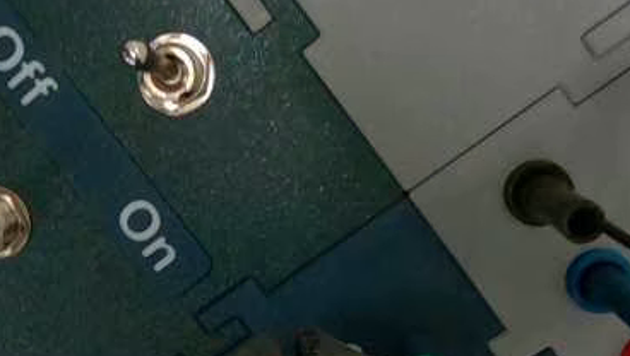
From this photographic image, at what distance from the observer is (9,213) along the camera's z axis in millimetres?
156

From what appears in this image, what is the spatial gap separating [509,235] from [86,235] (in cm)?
9.2

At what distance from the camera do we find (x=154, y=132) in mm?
156

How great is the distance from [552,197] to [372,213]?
3.7 cm

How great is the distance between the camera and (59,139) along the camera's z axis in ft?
0.52

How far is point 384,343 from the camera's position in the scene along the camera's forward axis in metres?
0.16

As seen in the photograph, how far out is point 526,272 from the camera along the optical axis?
15.9 centimetres

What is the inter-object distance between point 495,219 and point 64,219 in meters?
0.09

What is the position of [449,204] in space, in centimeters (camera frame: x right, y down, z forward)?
(2.8, 0.6, 15.7)

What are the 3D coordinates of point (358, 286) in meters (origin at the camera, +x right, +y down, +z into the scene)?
(0.009, 0.024, 0.160)

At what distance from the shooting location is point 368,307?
0.16 meters

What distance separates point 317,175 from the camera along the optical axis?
157 mm

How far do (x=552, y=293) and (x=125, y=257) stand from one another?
0.306ft

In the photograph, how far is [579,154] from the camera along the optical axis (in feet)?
0.51

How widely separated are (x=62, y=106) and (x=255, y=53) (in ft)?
0.14

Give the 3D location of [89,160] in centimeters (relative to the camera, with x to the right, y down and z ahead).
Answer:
(-5.0, -0.4, 15.8)

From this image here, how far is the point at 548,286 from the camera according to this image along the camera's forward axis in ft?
0.52
